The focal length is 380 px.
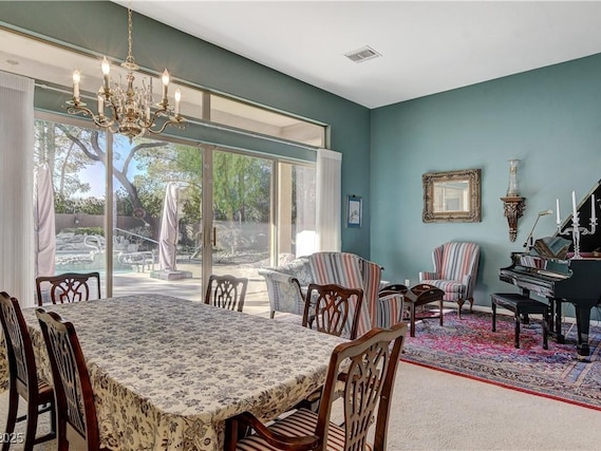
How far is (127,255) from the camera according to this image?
4078 millimetres

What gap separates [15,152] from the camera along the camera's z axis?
3191 millimetres

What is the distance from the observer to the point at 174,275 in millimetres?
4541

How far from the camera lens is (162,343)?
171cm

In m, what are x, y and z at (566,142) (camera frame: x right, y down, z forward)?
(3.60, -1.13, 5.17)

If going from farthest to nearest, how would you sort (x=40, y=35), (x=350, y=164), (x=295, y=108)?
1. (x=350, y=164)
2. (x=295, y=108)
3. (x=40, y=35)

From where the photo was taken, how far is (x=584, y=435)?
228 cm

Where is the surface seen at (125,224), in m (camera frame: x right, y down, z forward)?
(-1.85, -0.01, 4.05)

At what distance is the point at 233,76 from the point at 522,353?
4551 mm

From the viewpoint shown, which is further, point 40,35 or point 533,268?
point 533,268

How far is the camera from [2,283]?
312cm

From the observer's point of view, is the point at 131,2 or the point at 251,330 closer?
the point at 251,330

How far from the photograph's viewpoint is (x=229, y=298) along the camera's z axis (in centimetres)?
277

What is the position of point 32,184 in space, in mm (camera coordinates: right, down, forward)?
(-2285, -351, 3279)

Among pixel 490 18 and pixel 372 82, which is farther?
pixel 372 82

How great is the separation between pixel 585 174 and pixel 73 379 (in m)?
5.96

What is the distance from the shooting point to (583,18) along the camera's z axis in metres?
4.04

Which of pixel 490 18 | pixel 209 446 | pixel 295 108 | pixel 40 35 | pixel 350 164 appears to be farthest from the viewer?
pixel 350 164

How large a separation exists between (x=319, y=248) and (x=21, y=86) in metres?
4.17

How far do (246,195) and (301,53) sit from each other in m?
1.99

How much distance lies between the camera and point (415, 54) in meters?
4.86

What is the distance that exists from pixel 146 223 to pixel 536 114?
17.7 ft

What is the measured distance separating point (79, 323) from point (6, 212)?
179 centimetres
